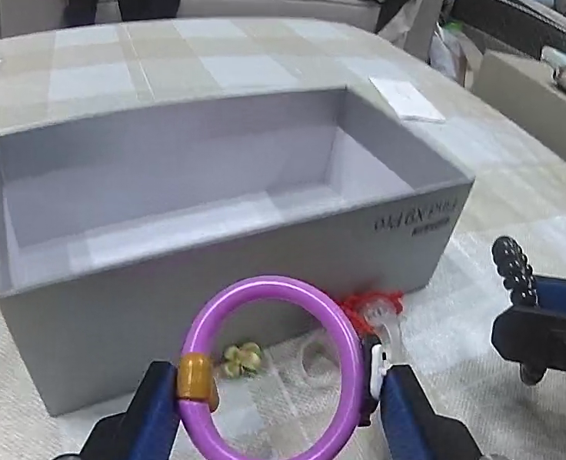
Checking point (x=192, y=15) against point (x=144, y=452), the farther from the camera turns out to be point (x=192, y=15).
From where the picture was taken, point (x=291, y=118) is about 0.245m away.
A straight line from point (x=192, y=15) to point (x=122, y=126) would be 1.058m long.
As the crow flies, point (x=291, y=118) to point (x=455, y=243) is 0.116m.
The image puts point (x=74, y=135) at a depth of 0.187m.
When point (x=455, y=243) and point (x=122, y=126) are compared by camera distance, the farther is point (x=455, y=243).
